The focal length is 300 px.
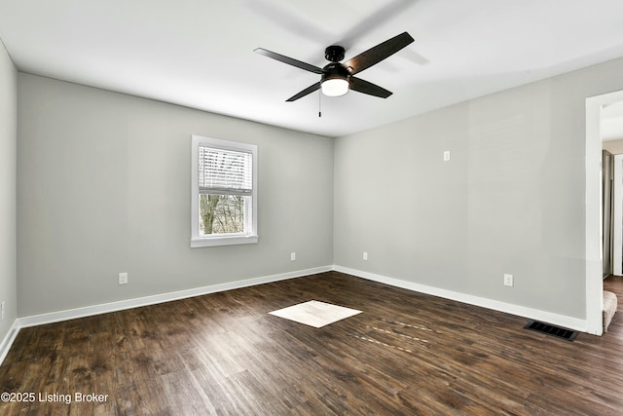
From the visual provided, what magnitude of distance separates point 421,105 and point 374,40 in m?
1.83

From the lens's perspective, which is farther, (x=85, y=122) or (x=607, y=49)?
(x=85, y=122)

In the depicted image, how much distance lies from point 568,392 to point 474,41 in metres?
2.61

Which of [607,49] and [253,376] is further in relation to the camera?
[607,49]

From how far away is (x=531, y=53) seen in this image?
8.65 ft

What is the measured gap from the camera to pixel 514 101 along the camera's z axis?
11.0ft

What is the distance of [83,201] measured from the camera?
3.28 meters

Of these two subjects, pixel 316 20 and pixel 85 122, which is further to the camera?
pixel 85 122

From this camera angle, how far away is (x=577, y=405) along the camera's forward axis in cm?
182

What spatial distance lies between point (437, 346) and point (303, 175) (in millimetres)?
3439

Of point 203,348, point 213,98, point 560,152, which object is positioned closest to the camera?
point 203,348

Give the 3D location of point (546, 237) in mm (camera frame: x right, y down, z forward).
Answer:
(2463, 306, 3145)

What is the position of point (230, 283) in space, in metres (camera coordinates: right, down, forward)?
(-1.19, 1.09, 4.38)

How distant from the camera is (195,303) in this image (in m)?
3.74

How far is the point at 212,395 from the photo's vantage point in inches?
75.5

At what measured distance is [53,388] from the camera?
197 cm

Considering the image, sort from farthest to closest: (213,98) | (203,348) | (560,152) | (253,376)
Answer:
(213,98), (560,152), (203,348), (253,376)

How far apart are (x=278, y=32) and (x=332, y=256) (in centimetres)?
414

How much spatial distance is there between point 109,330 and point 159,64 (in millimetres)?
2579

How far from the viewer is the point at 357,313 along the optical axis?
3393 millimetres

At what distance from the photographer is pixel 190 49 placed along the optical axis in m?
2.56

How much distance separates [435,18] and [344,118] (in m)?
2.33

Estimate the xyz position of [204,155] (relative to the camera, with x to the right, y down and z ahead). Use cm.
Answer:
(-149, -73, 418)
